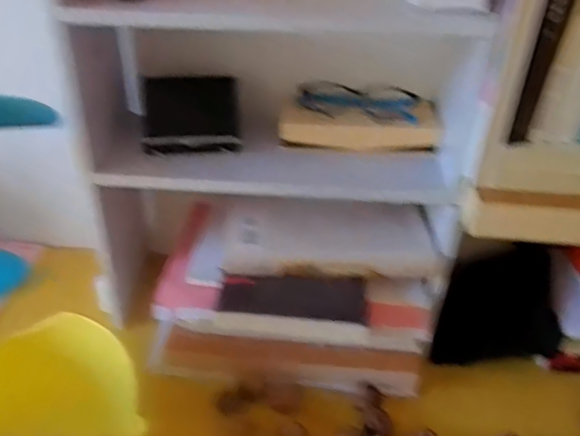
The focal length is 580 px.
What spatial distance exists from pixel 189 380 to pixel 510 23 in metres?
0.454

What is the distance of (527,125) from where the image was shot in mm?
515

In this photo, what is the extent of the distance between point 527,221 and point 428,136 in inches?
5.42

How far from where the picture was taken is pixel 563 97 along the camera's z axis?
0.501 metres

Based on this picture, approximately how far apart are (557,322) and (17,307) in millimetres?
652

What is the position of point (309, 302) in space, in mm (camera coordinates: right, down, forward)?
(20, 89, 608)

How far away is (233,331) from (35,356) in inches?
8.41

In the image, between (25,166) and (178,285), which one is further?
(25,166)

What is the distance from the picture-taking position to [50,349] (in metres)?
0.599

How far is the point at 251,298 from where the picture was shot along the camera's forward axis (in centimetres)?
61.0

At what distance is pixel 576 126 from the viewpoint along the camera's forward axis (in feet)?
1.703

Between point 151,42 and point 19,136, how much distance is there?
10.16 inches

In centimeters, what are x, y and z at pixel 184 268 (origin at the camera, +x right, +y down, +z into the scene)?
(-11.8, 5.7, 64.4)

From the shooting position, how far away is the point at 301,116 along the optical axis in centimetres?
64.9

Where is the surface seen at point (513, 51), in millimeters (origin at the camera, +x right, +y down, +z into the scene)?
(174, -130, 466)

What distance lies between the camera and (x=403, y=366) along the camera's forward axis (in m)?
0.639

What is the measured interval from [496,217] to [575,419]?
0.771ft

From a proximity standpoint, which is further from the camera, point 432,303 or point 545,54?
point 432,303

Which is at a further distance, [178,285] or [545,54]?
[178,285]

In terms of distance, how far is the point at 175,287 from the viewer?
633 millimetres

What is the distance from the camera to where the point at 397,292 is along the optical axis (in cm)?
64.9

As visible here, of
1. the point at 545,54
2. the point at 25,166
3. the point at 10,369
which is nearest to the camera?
the point at 545,54

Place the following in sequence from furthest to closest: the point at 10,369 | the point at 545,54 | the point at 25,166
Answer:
the point at 25,166 → the point at 10,369 → the point at 545,54
